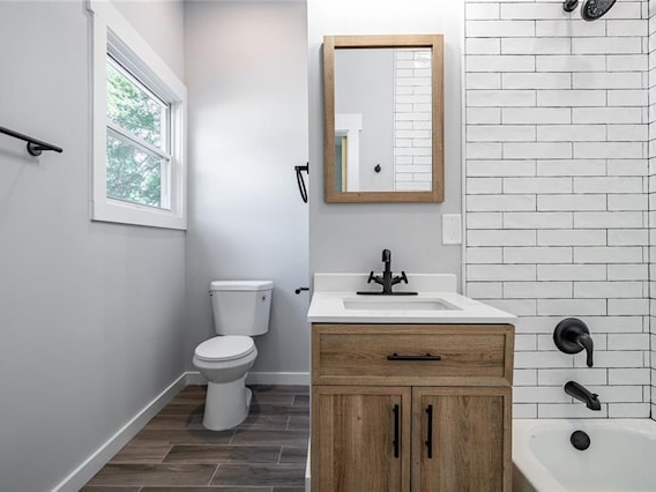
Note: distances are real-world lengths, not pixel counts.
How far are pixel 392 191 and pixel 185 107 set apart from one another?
72.0 inches

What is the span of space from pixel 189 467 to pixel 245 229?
1495mm

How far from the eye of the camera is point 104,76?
5.62 ft

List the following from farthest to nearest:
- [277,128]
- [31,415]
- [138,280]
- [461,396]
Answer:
[277,128] > [138,280] > [31,415] > [461,396]

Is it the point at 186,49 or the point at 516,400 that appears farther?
the point at 186,49

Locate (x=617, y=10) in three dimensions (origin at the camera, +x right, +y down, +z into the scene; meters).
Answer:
(1.21, -0.98, 1.47)

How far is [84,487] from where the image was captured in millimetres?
1532

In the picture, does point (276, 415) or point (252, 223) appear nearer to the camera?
point (276, 415)

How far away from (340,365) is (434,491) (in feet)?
1.57

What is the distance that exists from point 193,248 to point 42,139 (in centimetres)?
134

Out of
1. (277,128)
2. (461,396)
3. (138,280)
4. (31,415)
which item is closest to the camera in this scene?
(461,396)

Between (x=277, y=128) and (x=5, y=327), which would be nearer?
(x=5, y=327)

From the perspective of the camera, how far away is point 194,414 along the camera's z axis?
2.18 metres

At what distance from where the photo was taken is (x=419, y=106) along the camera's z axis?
1.55 meters

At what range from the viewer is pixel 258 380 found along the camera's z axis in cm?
261

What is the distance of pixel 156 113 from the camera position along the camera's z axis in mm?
2424

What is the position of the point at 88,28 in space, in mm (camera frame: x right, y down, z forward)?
(-1106, -1004, 1615)

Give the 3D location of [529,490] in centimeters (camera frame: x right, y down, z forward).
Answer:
(64, 78, 112)

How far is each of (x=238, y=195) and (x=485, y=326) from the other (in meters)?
1.99

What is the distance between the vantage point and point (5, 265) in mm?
1198

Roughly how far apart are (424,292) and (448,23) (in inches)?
47.4

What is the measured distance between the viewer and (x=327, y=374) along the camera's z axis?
109 centimetres

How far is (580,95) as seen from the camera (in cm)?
149
